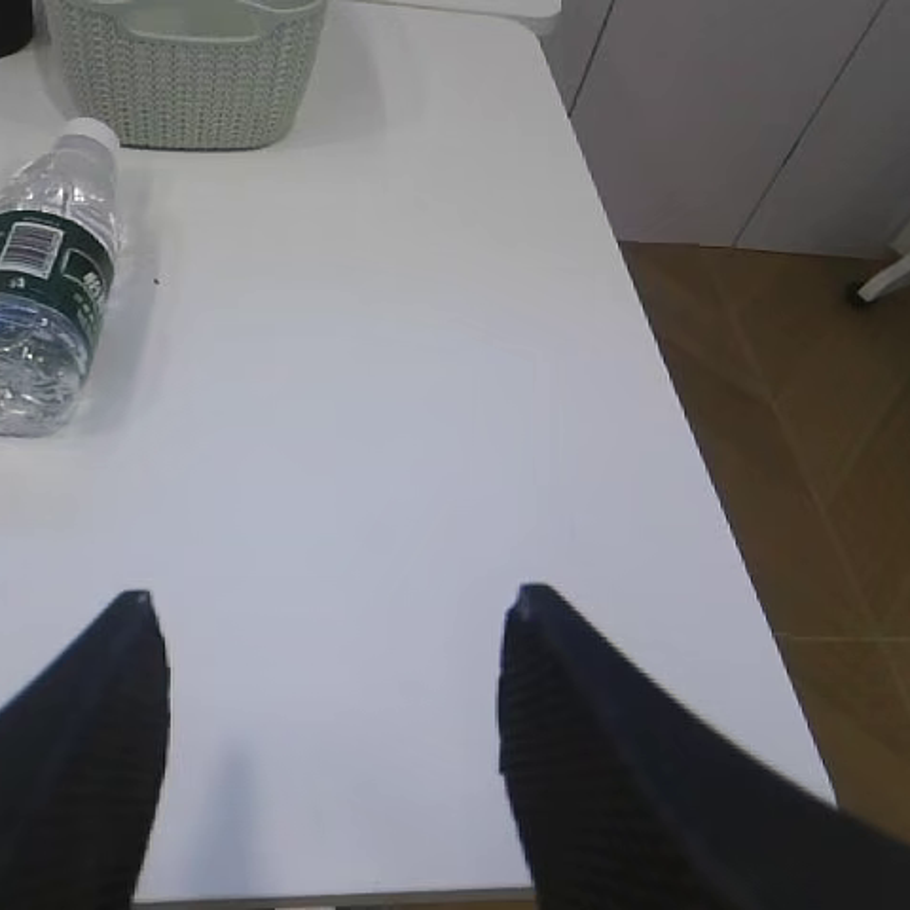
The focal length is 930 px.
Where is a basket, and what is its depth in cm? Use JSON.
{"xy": [181, 74], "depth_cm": 49.3}
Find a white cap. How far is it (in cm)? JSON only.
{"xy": [90, 127], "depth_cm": 47.2}
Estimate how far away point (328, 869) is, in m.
0.31
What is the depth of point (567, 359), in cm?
48.0
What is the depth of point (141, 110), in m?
0.51
